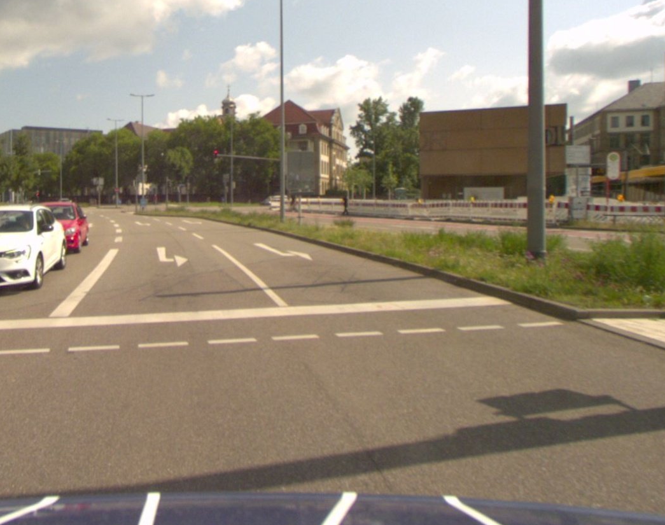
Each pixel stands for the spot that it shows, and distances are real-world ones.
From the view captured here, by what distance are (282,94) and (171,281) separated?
17353 mm

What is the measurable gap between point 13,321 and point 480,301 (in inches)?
263

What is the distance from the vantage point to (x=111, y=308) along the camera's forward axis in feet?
26.6

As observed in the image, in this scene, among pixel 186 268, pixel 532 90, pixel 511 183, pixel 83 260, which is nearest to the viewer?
pixel 532 90

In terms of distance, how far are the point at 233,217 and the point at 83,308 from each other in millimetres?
28946

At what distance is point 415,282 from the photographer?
445 inches

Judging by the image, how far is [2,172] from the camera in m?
28.9

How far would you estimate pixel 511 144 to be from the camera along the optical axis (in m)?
45.3

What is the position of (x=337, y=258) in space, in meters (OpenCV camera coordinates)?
(-0.08, -0.11, 14.94)

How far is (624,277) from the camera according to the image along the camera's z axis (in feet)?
30.7

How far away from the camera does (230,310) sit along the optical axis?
834 centimetres

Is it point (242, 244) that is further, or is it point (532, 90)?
point (242, 244)

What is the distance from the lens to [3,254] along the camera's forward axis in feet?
27.0

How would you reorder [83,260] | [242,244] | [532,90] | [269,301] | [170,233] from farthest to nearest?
[170,233], [242,244], [83,260], [532,90], [269,301]

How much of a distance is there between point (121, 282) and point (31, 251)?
2.10 m

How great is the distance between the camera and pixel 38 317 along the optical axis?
290 inches

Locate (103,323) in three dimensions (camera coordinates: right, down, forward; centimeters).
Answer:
(-299, 84, 716)

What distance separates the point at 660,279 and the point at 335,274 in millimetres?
4937

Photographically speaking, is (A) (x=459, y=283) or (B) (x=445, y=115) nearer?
(A) (x=459, y=283)

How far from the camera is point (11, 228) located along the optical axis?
10.9 meters

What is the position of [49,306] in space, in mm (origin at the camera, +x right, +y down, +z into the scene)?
(-4335, 736, 8213)

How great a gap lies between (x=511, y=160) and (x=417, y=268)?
35.6 meters

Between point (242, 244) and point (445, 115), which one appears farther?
point (445, 115)
